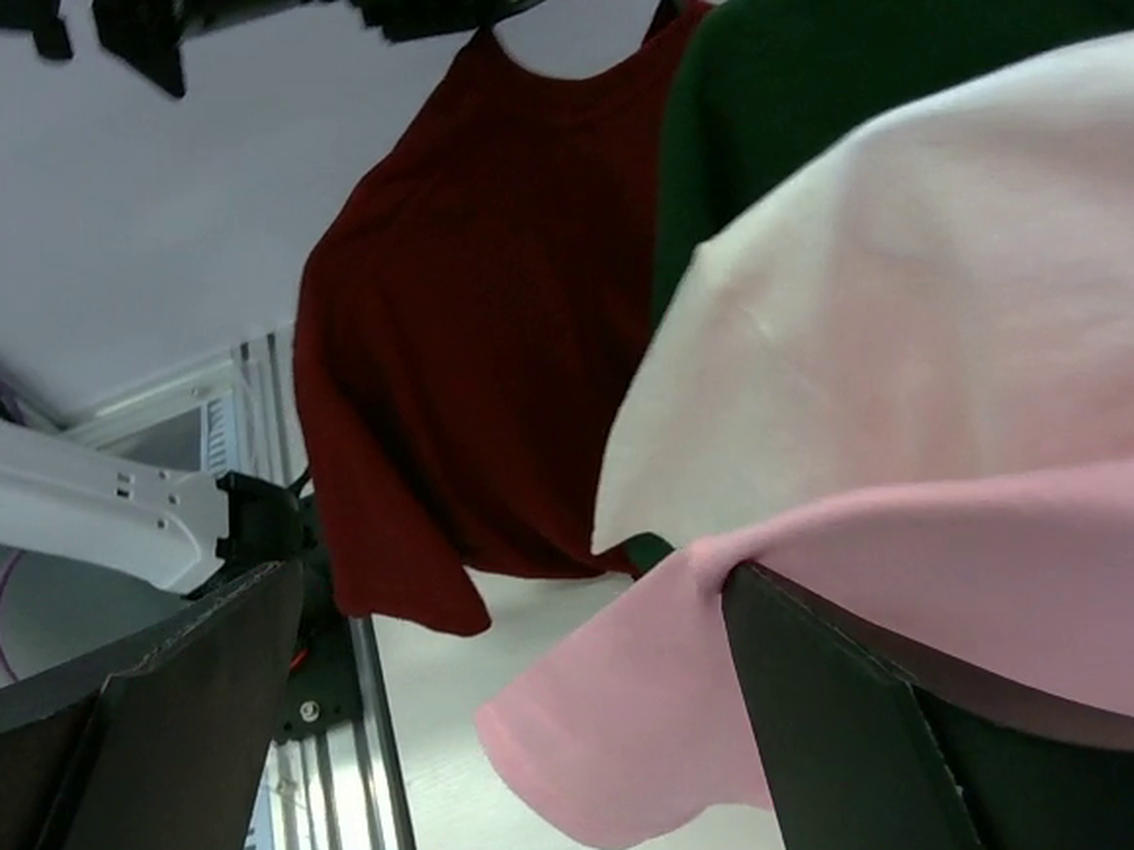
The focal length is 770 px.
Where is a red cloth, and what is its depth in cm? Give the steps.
Pixel: (472, 333)
Endpoints: (438, 629), (515, 64)
Span in pixels = sqrt((515 - 438)^2 + (629 - 64)^2) = 570 px
Physical span: about 26.5 cm
Distance = focal length * physical span / span in pixels = 770 * 26.5 / 570 = 35.8 cm
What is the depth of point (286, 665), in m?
0.15
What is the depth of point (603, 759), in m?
0.22
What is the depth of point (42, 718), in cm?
7.5
